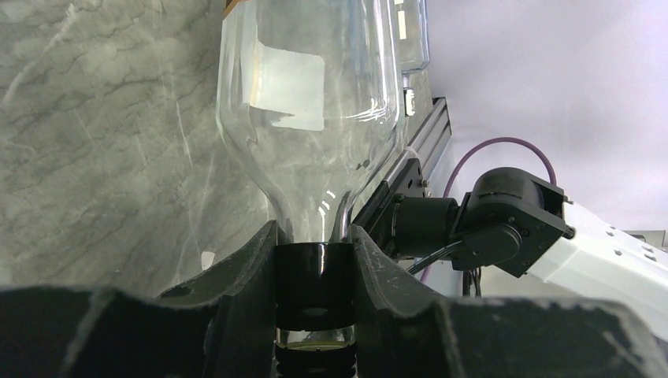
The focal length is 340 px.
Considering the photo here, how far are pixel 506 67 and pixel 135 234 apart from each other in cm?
52.8

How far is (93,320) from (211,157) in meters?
0.153

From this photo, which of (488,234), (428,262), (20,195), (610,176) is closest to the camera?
(20,195)

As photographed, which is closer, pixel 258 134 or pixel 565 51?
pixel 258 134

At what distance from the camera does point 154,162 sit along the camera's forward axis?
0.505 ft

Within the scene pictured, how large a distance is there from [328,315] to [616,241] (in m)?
0.272

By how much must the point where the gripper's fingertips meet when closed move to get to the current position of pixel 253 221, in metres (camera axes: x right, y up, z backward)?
(-0.042, -0.001, -0.055)

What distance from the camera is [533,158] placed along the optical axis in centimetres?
54.5

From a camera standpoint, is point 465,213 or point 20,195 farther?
point 465,213

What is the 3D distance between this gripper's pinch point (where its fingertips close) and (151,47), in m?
0.112

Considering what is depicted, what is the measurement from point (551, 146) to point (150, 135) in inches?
22.33

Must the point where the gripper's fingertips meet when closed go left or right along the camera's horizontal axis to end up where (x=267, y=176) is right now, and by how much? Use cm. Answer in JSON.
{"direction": "left", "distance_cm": 1.8}

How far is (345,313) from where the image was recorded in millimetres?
117

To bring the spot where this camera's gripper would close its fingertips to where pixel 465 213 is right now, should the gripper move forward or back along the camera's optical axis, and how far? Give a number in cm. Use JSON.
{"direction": "forward", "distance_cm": 14.1}

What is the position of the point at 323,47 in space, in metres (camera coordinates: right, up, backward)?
(-0.004, 0.053, -0.125)

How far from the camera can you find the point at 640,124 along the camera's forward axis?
456mm

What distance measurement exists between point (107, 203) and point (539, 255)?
0.295 m

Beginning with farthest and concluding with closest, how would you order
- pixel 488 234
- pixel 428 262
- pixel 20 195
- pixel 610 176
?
1. pixel 610 176
2. pixel 428 262
3. pixel 488 234
4. pixel 20 195

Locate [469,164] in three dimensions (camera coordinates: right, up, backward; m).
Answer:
(0.241, 0.048, -0.601)

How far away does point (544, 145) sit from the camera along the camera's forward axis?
1.740 feet

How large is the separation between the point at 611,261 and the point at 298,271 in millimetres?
261

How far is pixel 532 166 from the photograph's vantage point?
552mm

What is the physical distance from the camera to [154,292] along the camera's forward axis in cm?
15.4

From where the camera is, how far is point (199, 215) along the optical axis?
174mm

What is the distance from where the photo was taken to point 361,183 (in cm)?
13.3

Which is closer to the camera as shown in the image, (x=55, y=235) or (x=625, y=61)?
(x=55, y=235)

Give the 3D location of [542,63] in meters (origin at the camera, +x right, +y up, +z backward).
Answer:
(0.294, 0.179, -0.473)
